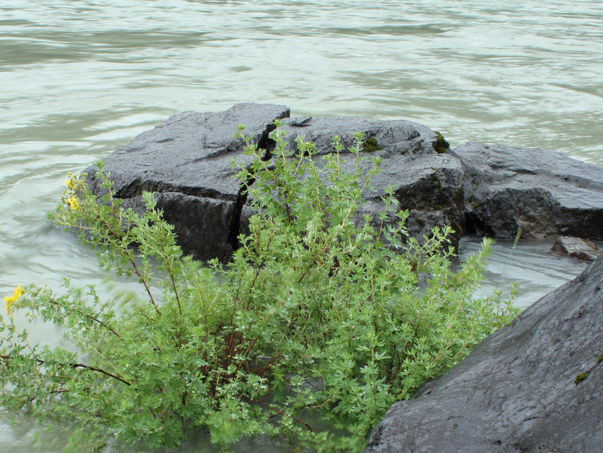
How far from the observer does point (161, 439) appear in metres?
2.58

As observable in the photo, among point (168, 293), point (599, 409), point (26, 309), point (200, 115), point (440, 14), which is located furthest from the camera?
point (440, 14)

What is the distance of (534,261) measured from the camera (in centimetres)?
511

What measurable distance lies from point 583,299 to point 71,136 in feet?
22.5

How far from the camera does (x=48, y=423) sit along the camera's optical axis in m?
2.86

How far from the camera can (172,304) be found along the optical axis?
2.91 m

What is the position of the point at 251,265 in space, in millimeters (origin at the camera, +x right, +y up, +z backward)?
(-258, -203, -3508)

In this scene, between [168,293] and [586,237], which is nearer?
[168,293]

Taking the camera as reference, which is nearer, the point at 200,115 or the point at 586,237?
the point at 586,237

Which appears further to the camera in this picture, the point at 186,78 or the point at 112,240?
the point at 186,78

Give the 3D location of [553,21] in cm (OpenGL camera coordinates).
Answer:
(764, 623, -2119)

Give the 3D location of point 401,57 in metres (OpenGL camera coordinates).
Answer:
(2.09, 3.55, -14.43)

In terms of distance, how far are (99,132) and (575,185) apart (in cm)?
537

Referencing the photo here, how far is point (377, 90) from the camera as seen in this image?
36.8ft

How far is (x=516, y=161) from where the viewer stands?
20.6ft

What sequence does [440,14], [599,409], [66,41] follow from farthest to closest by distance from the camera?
[440,14], [66,41], [599,409]

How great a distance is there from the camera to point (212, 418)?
8.32 ft

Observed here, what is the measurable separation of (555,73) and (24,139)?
385 inches

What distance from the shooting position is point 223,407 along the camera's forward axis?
257cm

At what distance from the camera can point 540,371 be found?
2.24 metres

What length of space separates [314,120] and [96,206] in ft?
10.4

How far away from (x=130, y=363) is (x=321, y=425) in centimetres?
89

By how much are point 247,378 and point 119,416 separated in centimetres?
59
